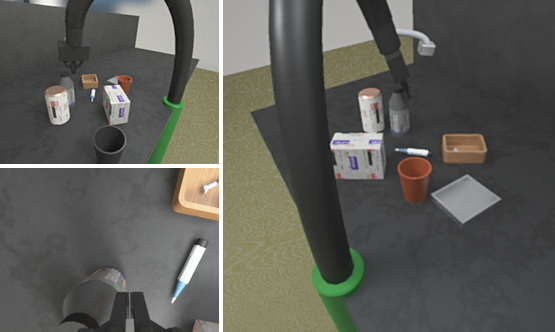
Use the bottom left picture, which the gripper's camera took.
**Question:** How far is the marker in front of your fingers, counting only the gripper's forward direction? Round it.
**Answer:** 11 centimeters.

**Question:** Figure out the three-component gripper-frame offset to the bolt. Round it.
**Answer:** Right: 11 centimeters, then up: 7 centimeters, then forward: 14 centimeters.

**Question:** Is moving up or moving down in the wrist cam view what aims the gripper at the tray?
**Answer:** Up.

